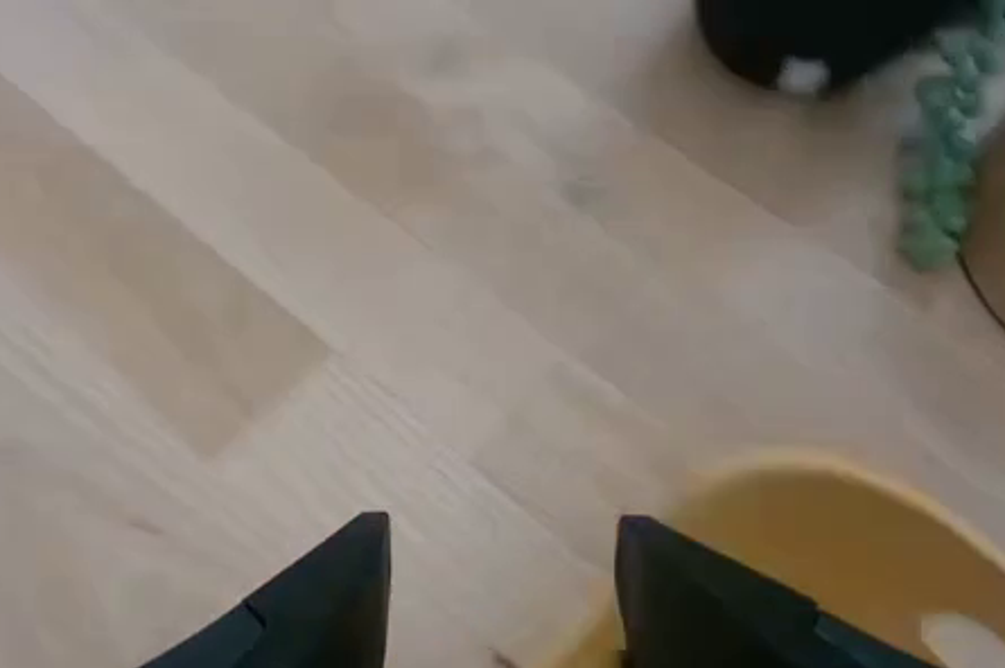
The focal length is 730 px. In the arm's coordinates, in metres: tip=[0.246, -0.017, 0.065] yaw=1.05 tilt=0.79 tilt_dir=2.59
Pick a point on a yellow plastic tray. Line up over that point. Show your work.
Yellow plastic tray: at (863, 569)
Where the gripper would land: (469, 617)
Offset right in the image ≈ 0.067 m
Offset up in the image ≈ -0.001 m
Image right, in the arm's axes = (cos(yaw), sin(yaw)) = (cos(1.05), sin(1.05)) = (0.498, 0.867)
Image up, in the arm's axes = (-sin(yaw), cos(yaw)) = (-0.867, 0.498)
Move = offset right · image right + offset up · image up = 0.067 · (0.498, 0.867) + (-0.001) · (-0.867, 0.498) = (0.034, 0.058) m
New position = tip + move = (0.246, -0.017) + (0.034, 0.058) = (0.280, 0.041) m
Length of the move = √(0.034² + 0.058²) = 0.067 m
Lined up before moving (within 0.02 m)? 0.067 ≥ 0.02, so no
